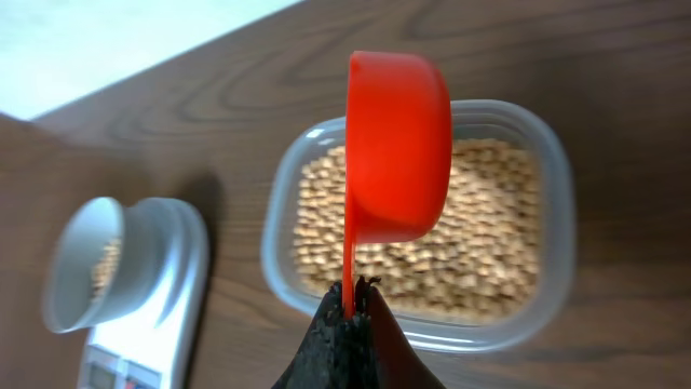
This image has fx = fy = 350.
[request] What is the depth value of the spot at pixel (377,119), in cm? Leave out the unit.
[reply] 8.9
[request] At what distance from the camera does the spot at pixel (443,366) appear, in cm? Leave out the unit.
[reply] 21.0
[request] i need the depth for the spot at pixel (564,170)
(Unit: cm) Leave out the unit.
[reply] 14.3
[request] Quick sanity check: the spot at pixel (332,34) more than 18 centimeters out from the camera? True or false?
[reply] True.
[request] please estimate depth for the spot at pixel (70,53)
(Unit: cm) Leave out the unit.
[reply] 57.1
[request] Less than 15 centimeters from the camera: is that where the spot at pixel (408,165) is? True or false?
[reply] True.
